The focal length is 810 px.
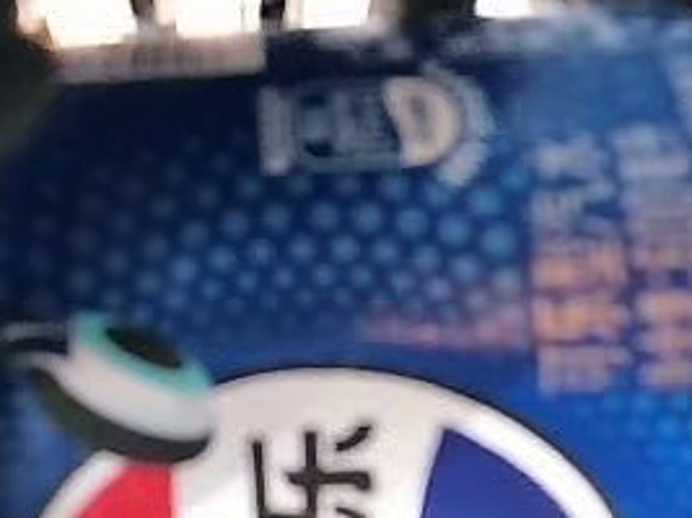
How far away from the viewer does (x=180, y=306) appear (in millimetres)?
85

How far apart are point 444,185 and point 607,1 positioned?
1.17 inches

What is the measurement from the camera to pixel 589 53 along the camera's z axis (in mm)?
94

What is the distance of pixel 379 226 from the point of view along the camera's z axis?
88 millimetres

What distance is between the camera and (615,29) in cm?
9.6

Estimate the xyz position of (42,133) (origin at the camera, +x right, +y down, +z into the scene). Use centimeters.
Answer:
(-3.2, -1.3, 8.2)

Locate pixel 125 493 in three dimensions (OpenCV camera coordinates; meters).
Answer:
(-0.023, 0.025, 0.082)

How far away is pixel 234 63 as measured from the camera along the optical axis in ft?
0.29

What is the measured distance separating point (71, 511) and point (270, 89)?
0.162ft

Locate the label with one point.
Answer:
(449, 337)

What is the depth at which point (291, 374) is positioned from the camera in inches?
3.41

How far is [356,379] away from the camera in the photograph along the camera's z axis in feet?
0.29

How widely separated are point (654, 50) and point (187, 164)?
0.163ft

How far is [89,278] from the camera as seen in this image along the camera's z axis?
0.09 meters
